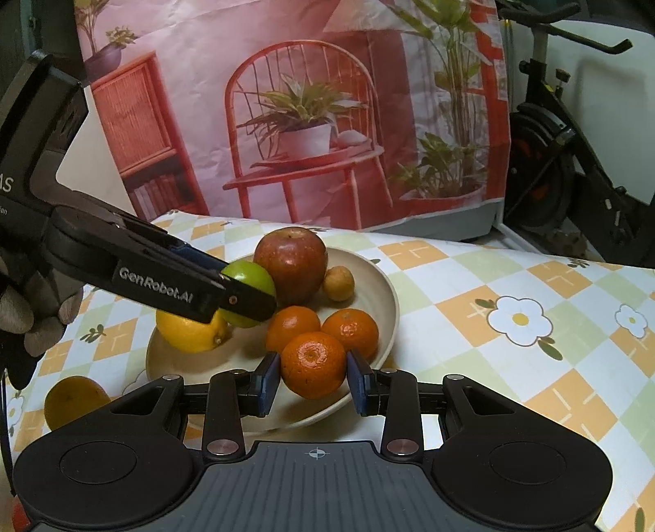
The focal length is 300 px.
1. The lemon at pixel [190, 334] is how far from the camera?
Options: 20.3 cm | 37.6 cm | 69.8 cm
20.3 cm
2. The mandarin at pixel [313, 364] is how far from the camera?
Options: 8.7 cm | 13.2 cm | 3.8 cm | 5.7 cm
13.2 cm
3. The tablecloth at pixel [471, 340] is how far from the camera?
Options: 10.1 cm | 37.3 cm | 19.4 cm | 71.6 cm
19.4 cm
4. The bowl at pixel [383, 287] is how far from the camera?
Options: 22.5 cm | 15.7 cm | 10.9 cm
22.5 cm
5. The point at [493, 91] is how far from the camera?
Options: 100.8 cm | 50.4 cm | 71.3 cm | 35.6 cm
71.3 cm
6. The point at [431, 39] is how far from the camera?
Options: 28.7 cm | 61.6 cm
61.6 cm
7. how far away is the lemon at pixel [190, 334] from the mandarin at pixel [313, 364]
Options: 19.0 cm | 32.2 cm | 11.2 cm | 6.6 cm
11.2 cm
